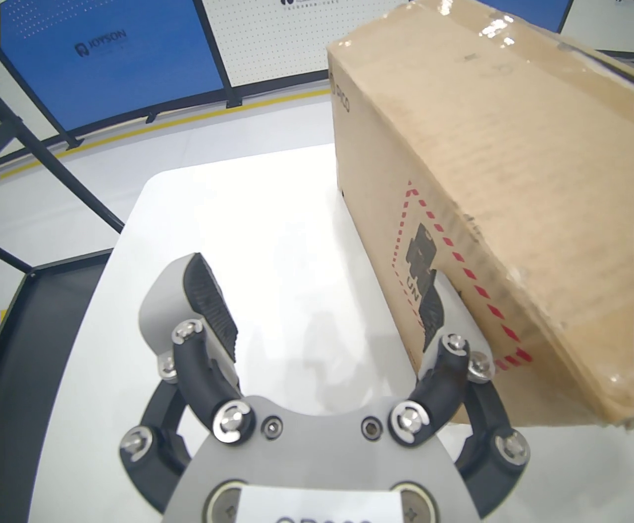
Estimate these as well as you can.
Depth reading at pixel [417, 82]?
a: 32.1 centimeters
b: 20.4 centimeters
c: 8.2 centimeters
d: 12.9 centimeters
d: 12.9 centimeters
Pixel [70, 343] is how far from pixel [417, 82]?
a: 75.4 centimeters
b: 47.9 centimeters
a: 75.4 centimeters
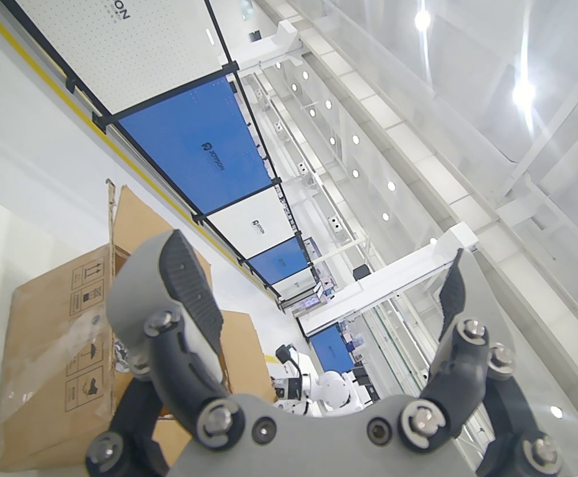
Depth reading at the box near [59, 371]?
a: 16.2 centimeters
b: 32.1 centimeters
b: 32.1 centimeters
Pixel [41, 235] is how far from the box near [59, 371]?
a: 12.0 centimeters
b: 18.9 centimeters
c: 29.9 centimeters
c: 29.9 centimeters
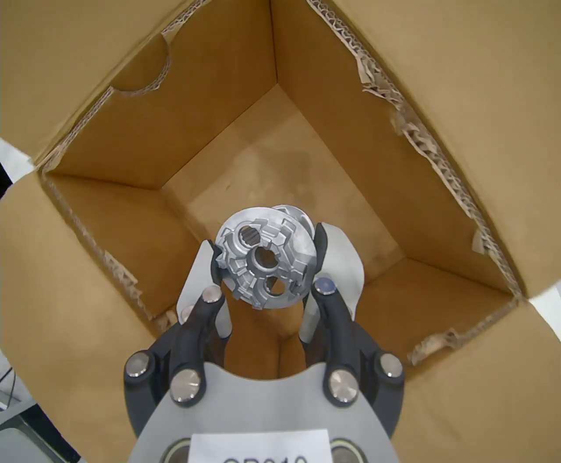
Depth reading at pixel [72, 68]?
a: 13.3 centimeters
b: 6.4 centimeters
a: 13.3 centimeters
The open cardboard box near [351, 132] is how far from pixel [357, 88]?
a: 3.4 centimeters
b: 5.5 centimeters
b: 5.5 centimeters
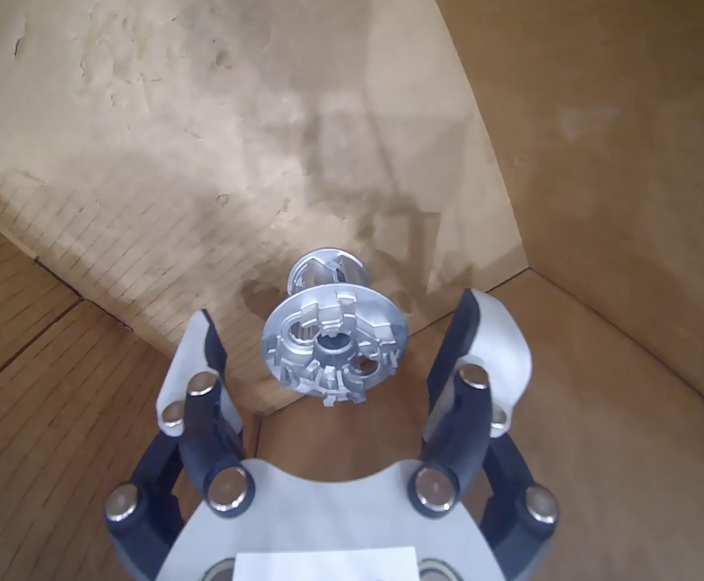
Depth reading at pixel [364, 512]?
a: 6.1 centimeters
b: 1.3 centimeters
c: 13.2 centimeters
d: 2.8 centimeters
a: 6.1 centimeters
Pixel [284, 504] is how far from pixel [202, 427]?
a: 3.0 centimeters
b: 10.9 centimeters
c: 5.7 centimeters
a: 3.0 centimeters
